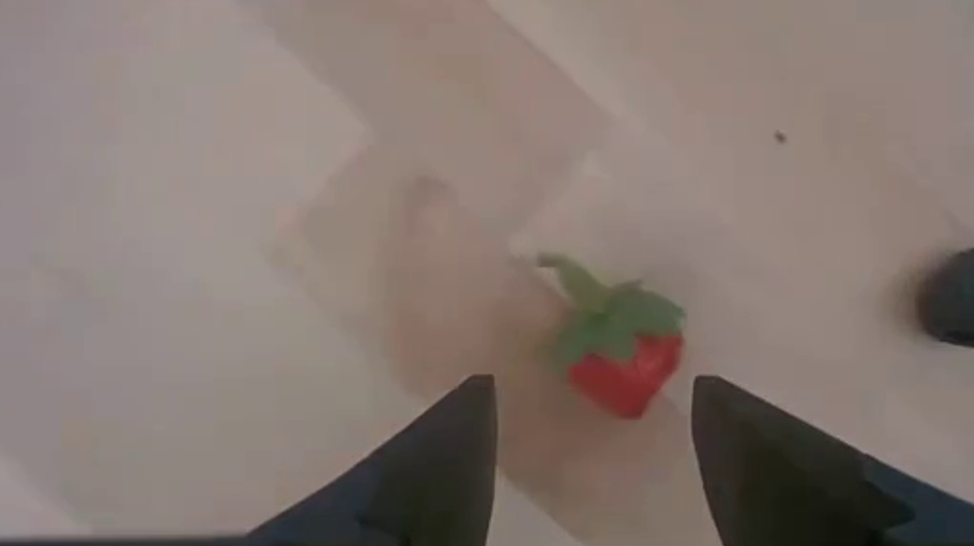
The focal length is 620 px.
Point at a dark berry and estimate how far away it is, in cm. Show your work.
Pixel: (973, 296)
Edge pixels: (970, 249), (970, 346)
Size in pixels = 346 − 249 = 97 px
Real size ≈ 2.7 cm
Distance = focal length × real size / size in pixels = 620 × 2.7 / 97 = 17.3 cm
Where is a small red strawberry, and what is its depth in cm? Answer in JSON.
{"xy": [619, 359], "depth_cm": 14.9}
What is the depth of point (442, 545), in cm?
6.4
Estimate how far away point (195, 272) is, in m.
0.178
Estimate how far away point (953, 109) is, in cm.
17.9
